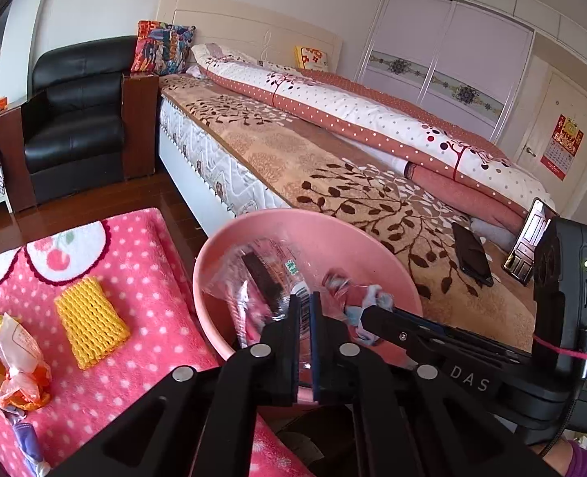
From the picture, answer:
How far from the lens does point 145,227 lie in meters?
0.249

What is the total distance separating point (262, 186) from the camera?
20.37 inches

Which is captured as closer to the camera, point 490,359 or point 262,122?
point 490,359

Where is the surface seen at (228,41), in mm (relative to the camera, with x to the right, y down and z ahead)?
(-482, -1406, 1353)

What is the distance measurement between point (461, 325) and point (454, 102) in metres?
2.517

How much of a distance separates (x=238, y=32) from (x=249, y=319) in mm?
1999

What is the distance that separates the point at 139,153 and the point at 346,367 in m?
1.347

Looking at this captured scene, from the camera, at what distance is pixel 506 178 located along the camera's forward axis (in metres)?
0.345

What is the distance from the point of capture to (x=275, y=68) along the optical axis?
1.376 metres

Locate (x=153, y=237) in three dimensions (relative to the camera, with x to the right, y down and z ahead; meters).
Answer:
(-0.153, -0.001, 0.246)

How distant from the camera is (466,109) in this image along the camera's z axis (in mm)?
1754

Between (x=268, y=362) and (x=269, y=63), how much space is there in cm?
183.6

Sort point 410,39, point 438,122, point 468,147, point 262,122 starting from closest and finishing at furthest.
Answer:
point 468,147 → point 262,122 → point 438,122 → point 410,39

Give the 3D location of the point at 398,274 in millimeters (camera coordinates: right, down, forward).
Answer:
(120, 42, 270)

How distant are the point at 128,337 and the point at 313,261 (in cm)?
25.1

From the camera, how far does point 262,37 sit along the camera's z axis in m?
1.482

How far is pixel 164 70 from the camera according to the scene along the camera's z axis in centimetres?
113.2

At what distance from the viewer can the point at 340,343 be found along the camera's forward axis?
0.286 ft

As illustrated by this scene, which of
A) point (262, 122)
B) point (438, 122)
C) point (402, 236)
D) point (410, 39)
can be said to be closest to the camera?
point (402, 236)

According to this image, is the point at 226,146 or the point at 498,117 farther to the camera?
the point at 498,117

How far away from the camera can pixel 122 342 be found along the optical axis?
0.520 ft

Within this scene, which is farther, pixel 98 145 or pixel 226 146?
pixel 98 145

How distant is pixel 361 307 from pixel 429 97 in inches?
106.56
